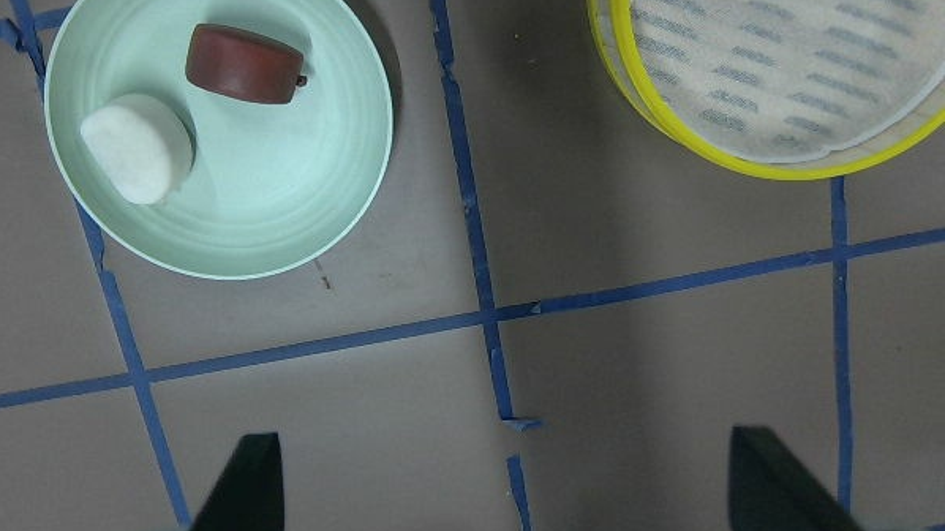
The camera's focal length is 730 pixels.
> In the camera's picture, would you move the gripper up or down to point at the white bun located at [139, 149]?
1) down
2) up
2) up
> What's the distance from my viewpoint to the white bun located at [139, 149]?
1) 0.203m
2) 0.414m
2) 0.414m
> Distance from the end of the fingers to the reddish-brown bun located at [248, 62], please.
1) 0.139m
2) 0.632m
3) 0.297m
4) 0.065m
3) 0.297m
> Sideways adjustment for the white bun located at [139, 149]?
1) 0.186m to the right
2) 0.186m to the left
2) 0.186m to the left
